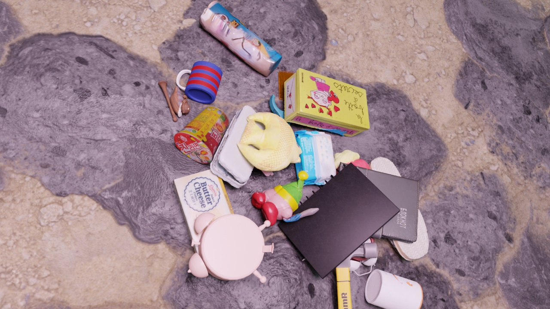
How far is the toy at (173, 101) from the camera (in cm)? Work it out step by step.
Edges: (160, 80), (177, 121)
True size ≈ 10.6 cm
Size in pixels = √((177 - 160)² + (121 - 80)²) = 44 px
Focal length ≈ 390 px
Distance = focal length × true size / size in pixels = 390 × 10.6 / 44 = 94.0 cm
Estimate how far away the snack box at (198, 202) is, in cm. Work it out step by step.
Edges: (178, 178), (198, 241)
True size ≈ 14.7 cm
Size in pixels = √((198 - 178)² + (241 - 178)²) = 66 px
Distance = focal length × true size / size in pixels = 390 × 14.7 / 66 = 86.9 cm
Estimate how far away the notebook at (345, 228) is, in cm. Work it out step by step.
Edges: (299, 252), (375, 185)
True size ≈ 23.4 cm
Size in pixels = √((375 - 299)² + (252 - 185)²) = 101 px
Distance = focal length × true size / size in pixels = 390 × 23.4 / 101 = 90.4 cm
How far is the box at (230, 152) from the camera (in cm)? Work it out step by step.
Edges: (255, 111), (223, 180)
True size ≈ 18.0 cm
Size in pixels = √((255 - 223)² + (180 - 111)²) = 76 px
Distance = focal length × true size / size in pixels = 390 × 18.0 / 76 = 92.4 cm
